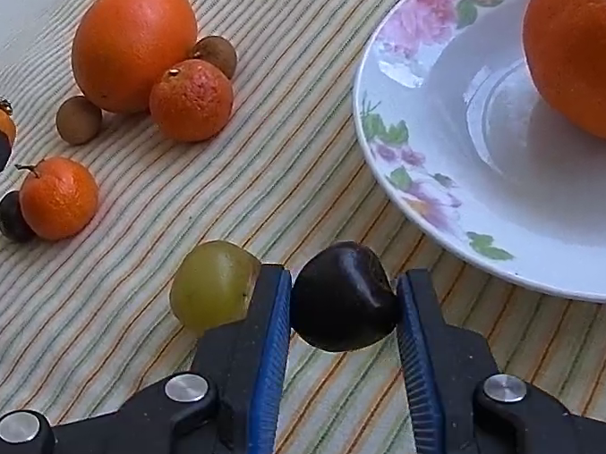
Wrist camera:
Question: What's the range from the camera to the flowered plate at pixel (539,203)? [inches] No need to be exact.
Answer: approx. 7 in

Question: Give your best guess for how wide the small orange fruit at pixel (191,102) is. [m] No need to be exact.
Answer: approx. 0.04 m

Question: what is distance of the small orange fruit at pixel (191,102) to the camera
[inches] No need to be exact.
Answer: approx. 9 in

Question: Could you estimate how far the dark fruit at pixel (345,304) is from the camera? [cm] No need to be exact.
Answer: approx. 11 cm

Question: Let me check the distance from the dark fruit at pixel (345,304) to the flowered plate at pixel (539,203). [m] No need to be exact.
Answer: approx. 0.09 m

